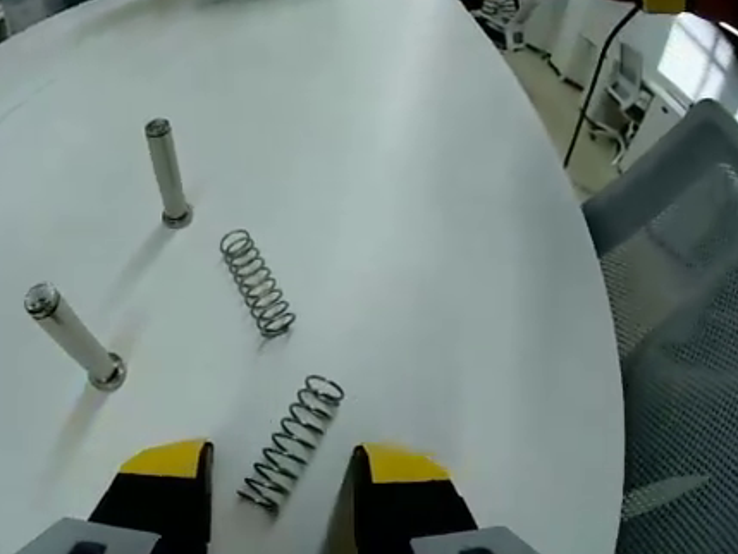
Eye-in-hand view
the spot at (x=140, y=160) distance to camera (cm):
19
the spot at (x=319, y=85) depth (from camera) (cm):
29
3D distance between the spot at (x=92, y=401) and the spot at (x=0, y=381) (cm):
6
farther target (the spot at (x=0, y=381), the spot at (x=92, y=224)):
spot at (x=92, y=224)
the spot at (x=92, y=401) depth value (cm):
11
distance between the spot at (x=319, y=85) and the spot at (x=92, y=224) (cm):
23
